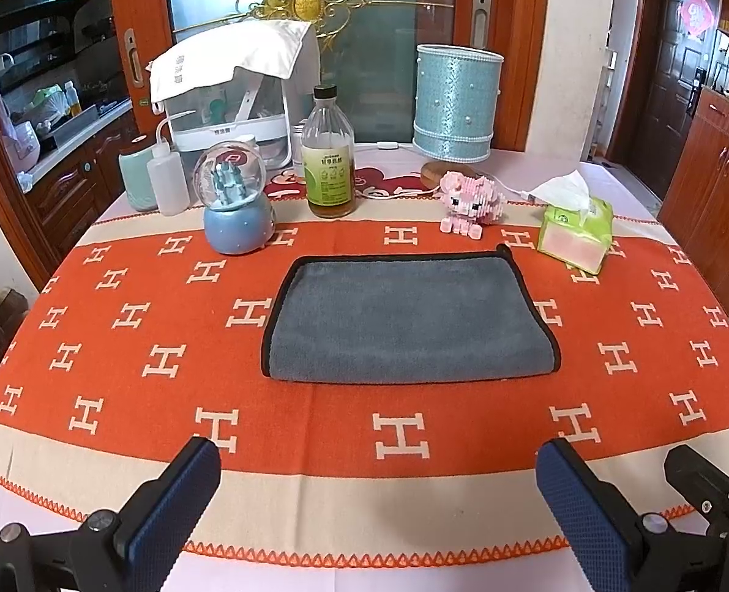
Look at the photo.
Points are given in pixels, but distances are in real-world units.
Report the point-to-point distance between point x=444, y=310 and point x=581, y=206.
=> 27.5 centimetres
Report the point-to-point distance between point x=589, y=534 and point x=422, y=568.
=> 21.6 centimetres
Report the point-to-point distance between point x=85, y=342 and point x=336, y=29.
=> 72.5 centimetres
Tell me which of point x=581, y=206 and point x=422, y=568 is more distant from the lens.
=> point x=581, y=206
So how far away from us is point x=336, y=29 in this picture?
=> 63.7 centimetres
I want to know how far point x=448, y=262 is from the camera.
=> 46.3 centimetres
